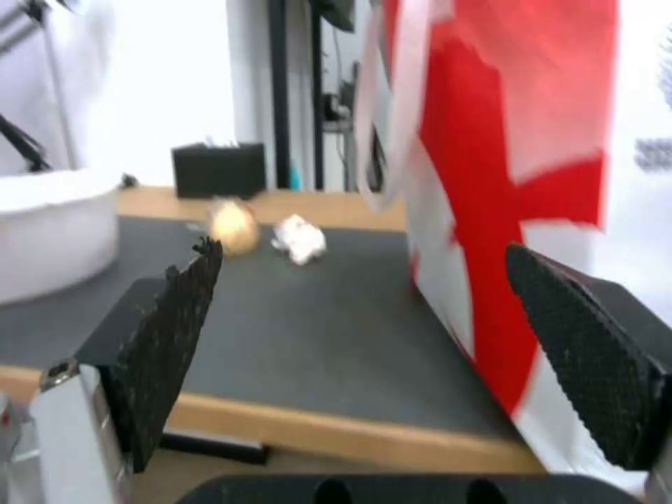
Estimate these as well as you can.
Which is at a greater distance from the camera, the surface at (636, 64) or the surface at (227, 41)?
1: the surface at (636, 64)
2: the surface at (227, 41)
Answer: 2
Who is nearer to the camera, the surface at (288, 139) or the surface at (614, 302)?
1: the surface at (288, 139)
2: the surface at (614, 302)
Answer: 2
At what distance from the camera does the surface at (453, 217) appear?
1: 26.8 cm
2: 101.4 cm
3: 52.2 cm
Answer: 1
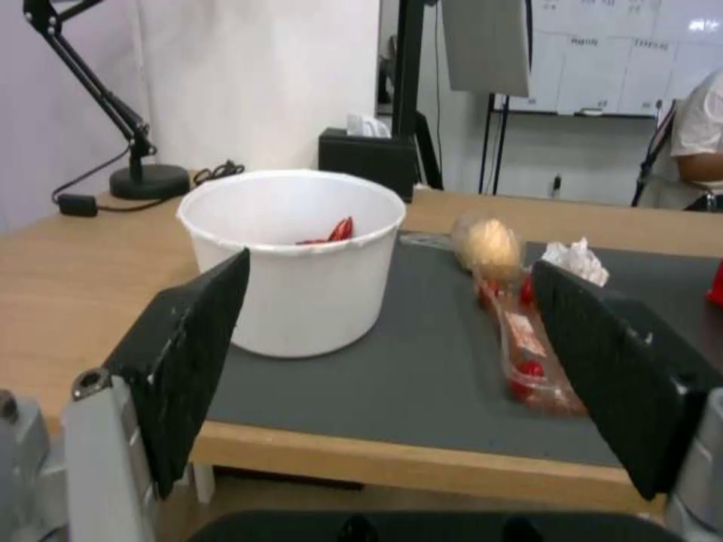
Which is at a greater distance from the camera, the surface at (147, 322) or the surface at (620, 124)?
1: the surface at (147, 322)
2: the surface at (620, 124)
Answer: 2
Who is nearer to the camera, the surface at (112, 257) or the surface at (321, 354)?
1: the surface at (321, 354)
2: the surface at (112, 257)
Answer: 1
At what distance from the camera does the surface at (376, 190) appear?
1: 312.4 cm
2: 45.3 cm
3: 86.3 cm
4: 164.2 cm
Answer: 2
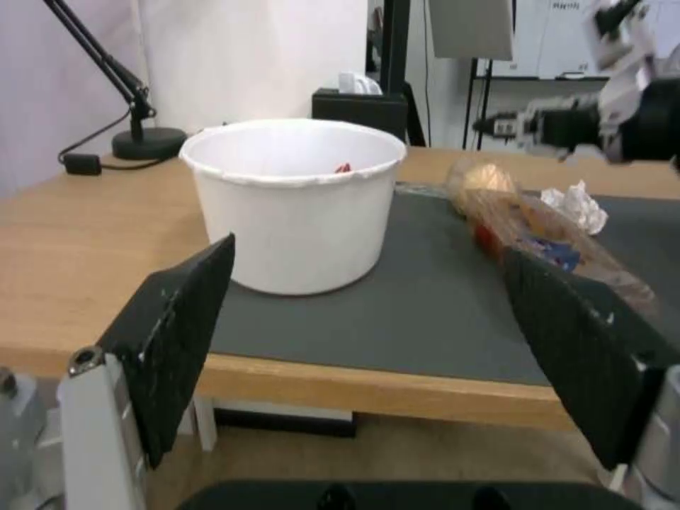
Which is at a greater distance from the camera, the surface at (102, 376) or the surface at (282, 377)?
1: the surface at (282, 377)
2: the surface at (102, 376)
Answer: 1
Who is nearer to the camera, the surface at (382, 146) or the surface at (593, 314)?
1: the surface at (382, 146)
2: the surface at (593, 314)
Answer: 2
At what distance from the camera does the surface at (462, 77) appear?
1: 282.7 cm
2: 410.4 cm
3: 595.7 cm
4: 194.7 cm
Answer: 1
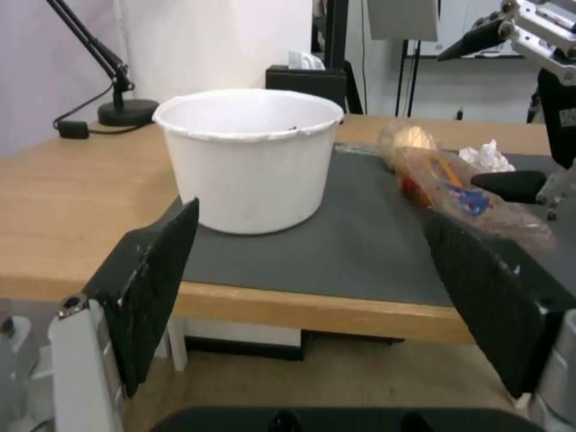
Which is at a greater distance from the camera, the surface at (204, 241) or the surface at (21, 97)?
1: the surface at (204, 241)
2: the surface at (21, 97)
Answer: 2
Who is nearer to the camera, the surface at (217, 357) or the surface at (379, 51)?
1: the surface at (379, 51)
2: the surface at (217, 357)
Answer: 2
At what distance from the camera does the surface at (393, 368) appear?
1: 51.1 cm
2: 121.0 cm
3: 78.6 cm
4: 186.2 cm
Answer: 2
